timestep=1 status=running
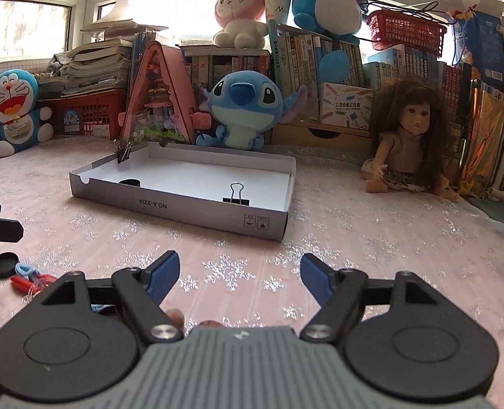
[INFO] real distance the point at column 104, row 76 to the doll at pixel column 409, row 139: 71.4 centimeters
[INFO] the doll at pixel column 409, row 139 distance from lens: 43.8 centimeters
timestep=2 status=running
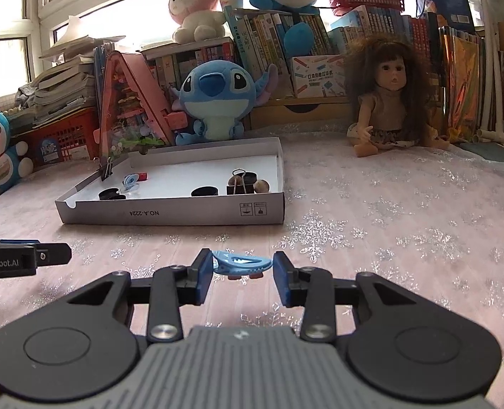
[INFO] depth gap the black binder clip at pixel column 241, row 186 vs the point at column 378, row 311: 25.7 centimeters
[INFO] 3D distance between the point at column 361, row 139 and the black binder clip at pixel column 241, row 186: 23.9 centimeters
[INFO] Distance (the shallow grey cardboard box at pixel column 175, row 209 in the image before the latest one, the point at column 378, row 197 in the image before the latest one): 32.8 centimeters
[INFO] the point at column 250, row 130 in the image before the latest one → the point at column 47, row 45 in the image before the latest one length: 84.3 centimeters
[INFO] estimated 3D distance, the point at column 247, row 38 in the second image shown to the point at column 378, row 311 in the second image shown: 63.4 centimeters
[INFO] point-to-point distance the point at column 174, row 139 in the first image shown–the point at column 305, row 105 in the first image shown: 30.1 centimeters
